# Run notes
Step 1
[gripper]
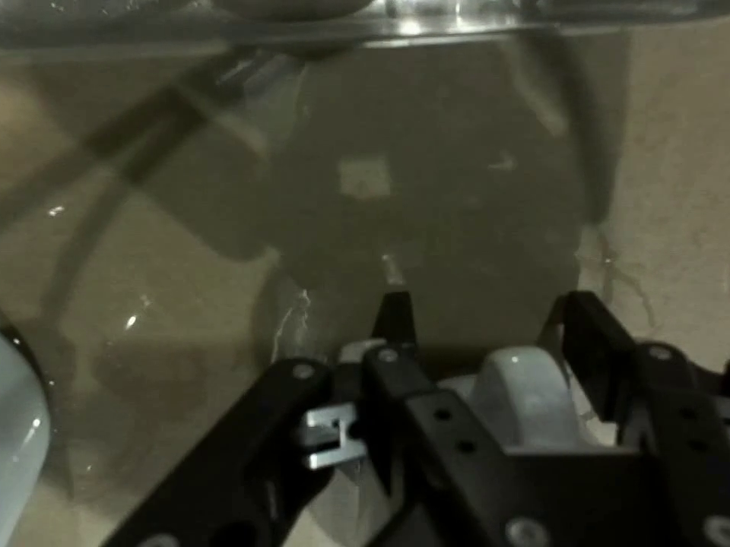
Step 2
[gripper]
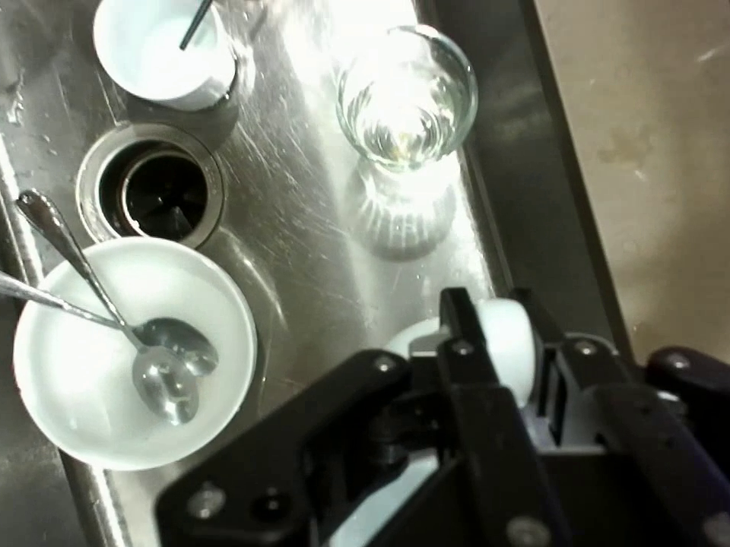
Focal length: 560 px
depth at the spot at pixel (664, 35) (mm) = 269
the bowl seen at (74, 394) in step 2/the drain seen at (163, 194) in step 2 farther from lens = drain
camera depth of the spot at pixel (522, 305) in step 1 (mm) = 171
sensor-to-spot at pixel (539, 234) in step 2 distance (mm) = 358
